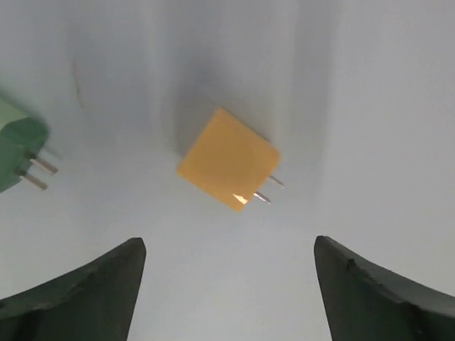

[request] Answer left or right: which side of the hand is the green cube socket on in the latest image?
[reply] left
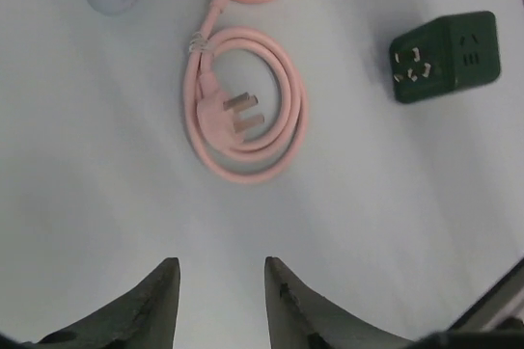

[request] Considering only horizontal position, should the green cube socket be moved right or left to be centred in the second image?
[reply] left
